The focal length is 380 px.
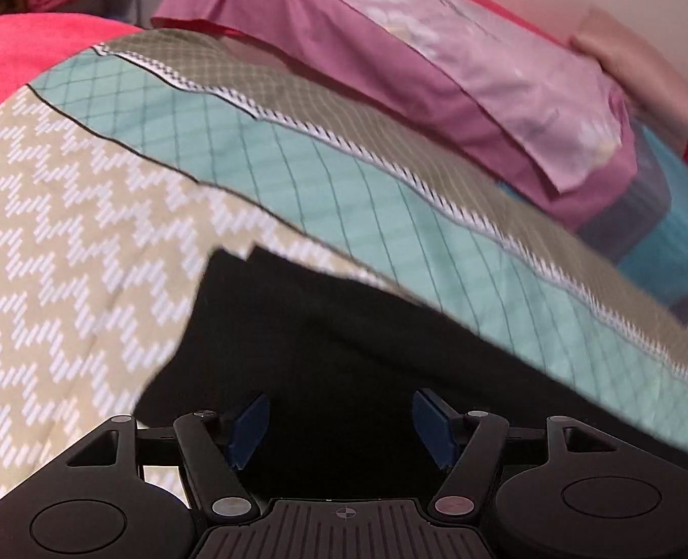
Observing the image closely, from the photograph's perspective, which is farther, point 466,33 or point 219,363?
point 466,33

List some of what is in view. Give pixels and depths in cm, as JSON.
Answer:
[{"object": "bed", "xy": [49, 214], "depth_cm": 21.5}, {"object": "black pants", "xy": [328, 335], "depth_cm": 22.1}]

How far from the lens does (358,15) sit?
0.602m

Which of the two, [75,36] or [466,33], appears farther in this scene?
[466,33]

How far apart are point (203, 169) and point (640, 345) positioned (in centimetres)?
44.4

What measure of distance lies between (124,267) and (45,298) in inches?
2.54

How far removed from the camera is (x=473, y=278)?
282mm

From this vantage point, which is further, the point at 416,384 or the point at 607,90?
the point at 607,90

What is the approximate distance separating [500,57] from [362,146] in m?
0.550

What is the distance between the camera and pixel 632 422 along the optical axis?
10.41 inches

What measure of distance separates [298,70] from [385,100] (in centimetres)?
19.3

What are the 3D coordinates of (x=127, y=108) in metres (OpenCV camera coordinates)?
(-0.189, -0.153, 0.267)

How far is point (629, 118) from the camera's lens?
72.9 cm

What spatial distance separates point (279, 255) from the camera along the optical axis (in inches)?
9.21

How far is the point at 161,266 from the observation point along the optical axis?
0.731 ft

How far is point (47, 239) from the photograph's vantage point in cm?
20.8

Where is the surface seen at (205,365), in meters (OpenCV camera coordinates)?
(-0.078, 0.048, 0.199)

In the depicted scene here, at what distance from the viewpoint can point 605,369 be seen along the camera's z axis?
0.923ft
